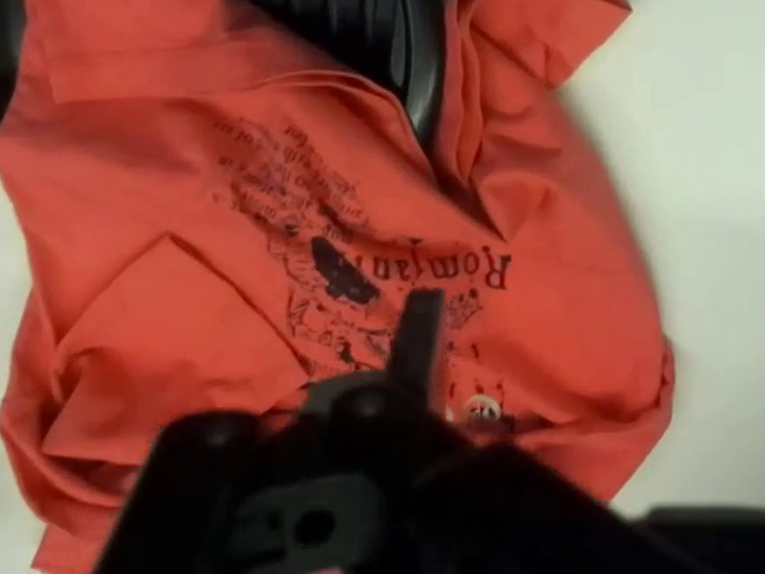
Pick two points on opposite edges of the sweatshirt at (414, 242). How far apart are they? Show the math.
Physical span ≈ 31.0 cm
Edge pixels: (28, 252), (634, 237)
Apparent span = sqrt((634 - 28)^2 + (252 - 237)^2) = 606 px
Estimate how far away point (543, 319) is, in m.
0.409
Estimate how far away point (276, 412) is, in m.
0.469
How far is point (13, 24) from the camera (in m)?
0.414
